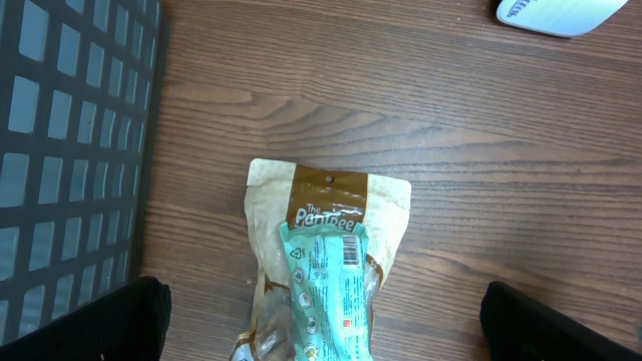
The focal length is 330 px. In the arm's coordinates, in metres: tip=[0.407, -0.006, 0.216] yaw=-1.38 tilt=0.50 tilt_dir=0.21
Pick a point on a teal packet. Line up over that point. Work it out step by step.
Teal packet: pixel (324, 249)
Where the gripper would land: (322, 229)
Error right in the image ≈ 0.001 m
Error up in the image ≈ -0.015 m
Image right, in the arm's axes = (cos(yaw), sin(yaw)) = (cos(-1.38), sin(-1.38)) = (0.190, -0.982)
Image up, in the arm's axes = (-sin(yaw), cos(yaw)) = (0.982, 0.190)
Move = error right × image right + error up × image up = 0.001 × (0.190, -0.982) + (-0.015) × (0.982, 0.190) = (-0.015, -0.004) m
Target = tip + move = (0.407, -0.006) + (-0.015, -0.004) = (0.392, -0.010) m
Length of the move = √((-0.015)² + (-0.004)²) = 0.016 m
Already lined up (within 0.02 m)? 0.016 < 0.02, so yes
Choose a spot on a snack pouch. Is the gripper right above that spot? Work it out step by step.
Snack pouch: pixel (353, 204)
Where the gripper would land: (322, 229)
Error right in the image ≈ 0.028 m
Error up in the image ≈ 0.021 m
Image right, in the arm's axes = (cos(yaw), sin(yaw)) = (cos(-1.38), sin(-1.38)) = (0.190, -0.982)
Image up, in the arm's axes = (-sin(yaw), cos(yaw)) = (0.982, 0.190)
Move = error right × image right + error up × image up = 0.028 × (0.190, -0.982) + 0.021 × (0.982, 0.190) = (0.026, -0.024) m
Target = tip + move = (0.407, -0.006) + (0.026, -0.024) = (0.433, -0.030) m
Length of the move = √(0.026² + (-0.024)²) = 0.035 m
Lined up (within 0.02 m)? 0.035 ≥ 0.02, so no
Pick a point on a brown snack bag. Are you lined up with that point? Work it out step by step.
Brown snack bag: pixel (302, 196)
Where the gripper would land: (322, 229)
Error right in the image ≈ -0.018 m
Error up in the image ≈ 0.028 m
Image right, in the arm's axes = (cos(yaw), sin(yaw)) = (cos(-1.38), sin(-1.38)) = (0.190, -0.982)
Image up, in the arm's axes = (-sin(yaw), cos(yaw)) = (0.982, 0.190)
Move = error right × image right + error up × image up = -0.018 × (0.190, -0.982) + 0.028 × (0.982, 0.190) = (0.024, 0.023) m
Target = tip + move = (0.407, -0.006) + (0.024, 0.023) = (0.431, 0.017) m
Length of the move = √(0.024² + 0.023²) = 0.033 m
Lined up (within 0.02 m)? 0.033 ≥ 0.02, so no
